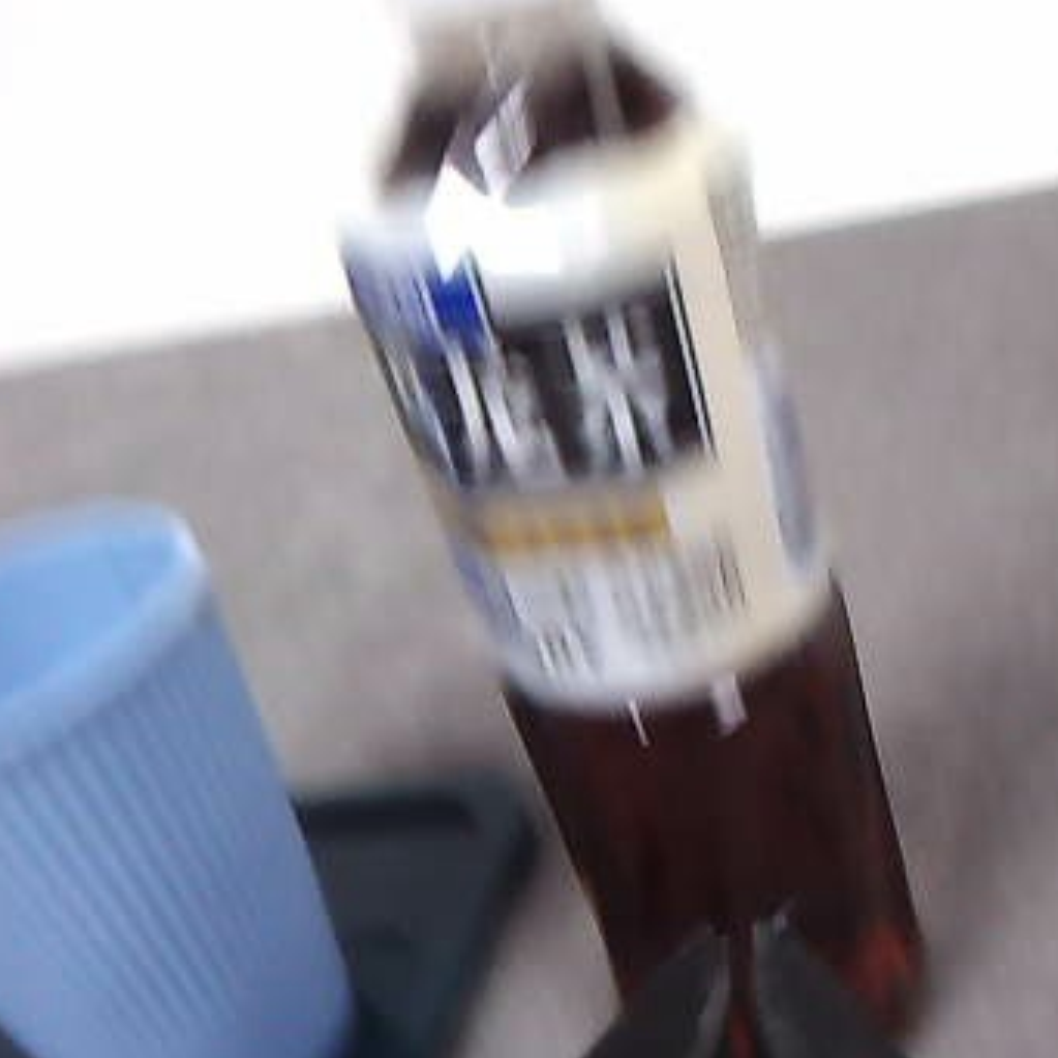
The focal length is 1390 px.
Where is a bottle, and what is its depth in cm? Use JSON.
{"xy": [553, 262], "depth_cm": 16.8}
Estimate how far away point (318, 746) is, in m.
0.400
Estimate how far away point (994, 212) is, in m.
0.648
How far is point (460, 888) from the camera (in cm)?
32.8
